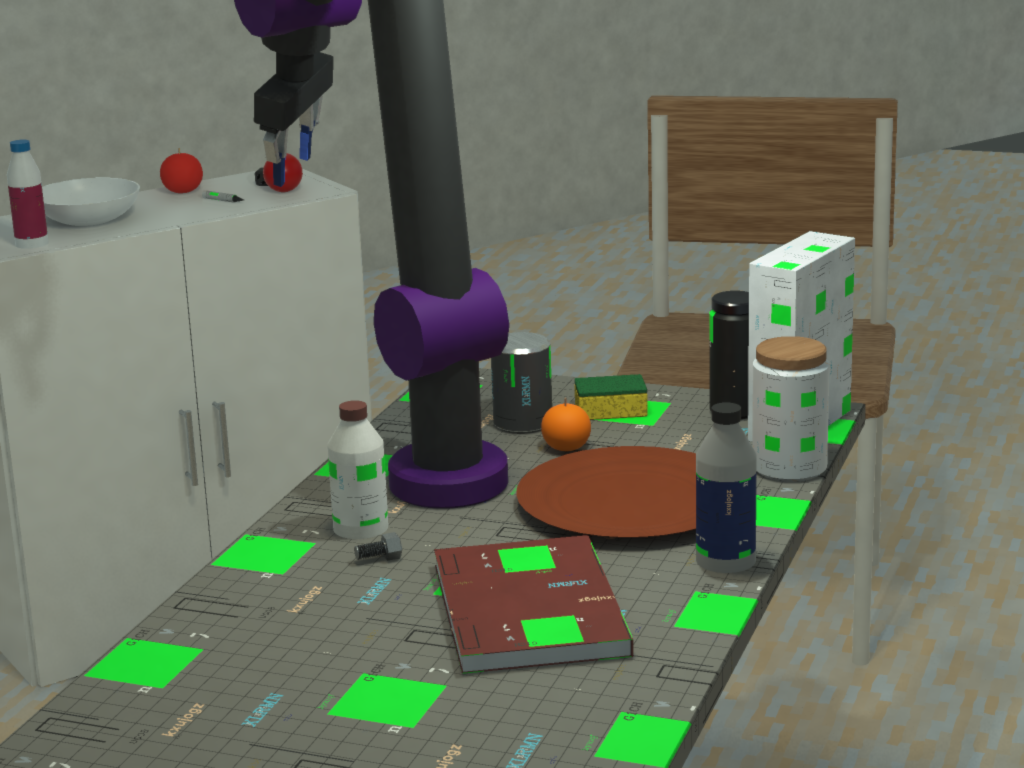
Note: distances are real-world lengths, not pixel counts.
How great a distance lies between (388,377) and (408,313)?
96.83 inches

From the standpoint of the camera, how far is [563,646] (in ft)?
6.246

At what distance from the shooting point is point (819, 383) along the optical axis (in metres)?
2.265

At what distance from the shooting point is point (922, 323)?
4.882 m

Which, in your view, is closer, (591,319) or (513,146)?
(591,319)

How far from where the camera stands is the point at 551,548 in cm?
210.9

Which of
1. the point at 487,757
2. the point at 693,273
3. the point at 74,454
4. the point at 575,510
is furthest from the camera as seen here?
the point at 693,273

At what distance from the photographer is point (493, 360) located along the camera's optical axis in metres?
2.456

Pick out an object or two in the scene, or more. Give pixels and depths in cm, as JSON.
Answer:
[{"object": "plate", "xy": [614, 491], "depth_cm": 228.3}, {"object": "jar", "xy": [790, 408], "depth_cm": 226.5}]

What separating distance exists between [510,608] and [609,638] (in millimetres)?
118

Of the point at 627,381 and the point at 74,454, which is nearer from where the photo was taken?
the point at 627,381

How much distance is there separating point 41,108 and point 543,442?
2.752 m

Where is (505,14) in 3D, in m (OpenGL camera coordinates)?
(-0.018, 1.007, -5.465)

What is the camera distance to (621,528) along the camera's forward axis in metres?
2.176

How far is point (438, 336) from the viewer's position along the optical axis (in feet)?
7.202

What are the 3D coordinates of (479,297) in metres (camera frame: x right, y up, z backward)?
(-0.036, 0.096, -2.230)

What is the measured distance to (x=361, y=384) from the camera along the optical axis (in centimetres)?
347.6

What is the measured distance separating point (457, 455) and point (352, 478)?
0.152m
